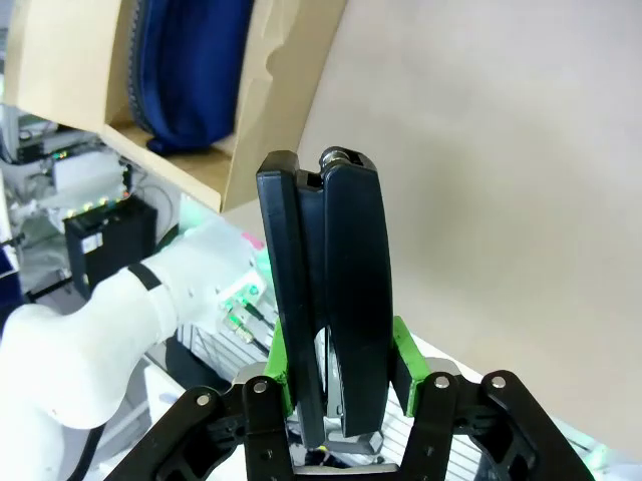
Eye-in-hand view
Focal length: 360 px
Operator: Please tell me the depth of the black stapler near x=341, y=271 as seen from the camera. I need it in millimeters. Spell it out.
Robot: one hundred five millimetres
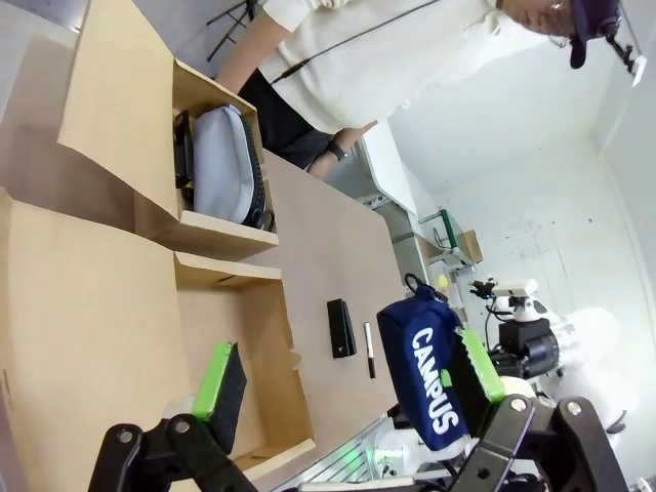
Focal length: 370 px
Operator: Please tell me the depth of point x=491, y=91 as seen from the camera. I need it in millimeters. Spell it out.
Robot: two thousand three hundred eight millimetres
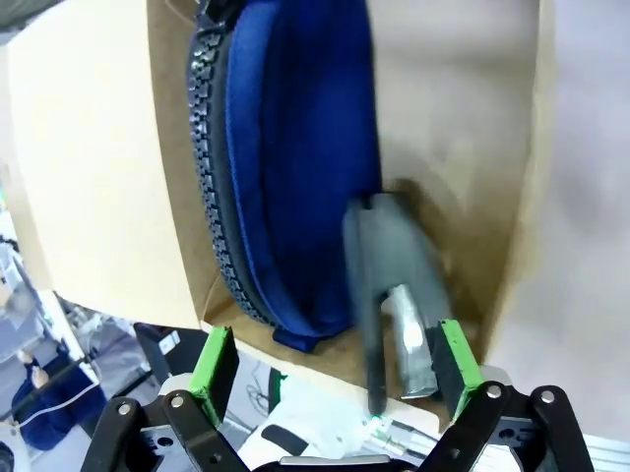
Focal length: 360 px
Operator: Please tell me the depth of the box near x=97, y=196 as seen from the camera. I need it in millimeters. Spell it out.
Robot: two hundred fifteen millimetres
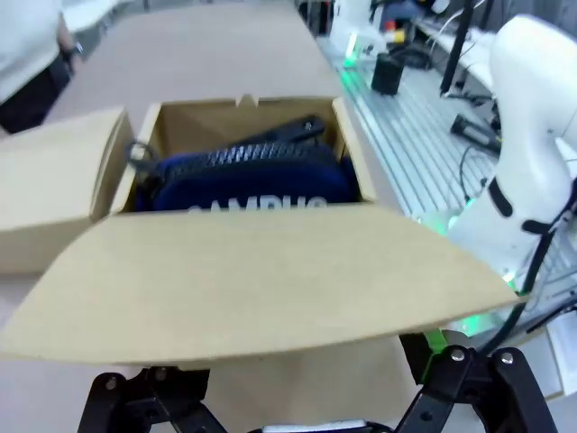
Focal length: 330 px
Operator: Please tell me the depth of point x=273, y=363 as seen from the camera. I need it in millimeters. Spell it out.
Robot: two hundred eighty-three millimetres
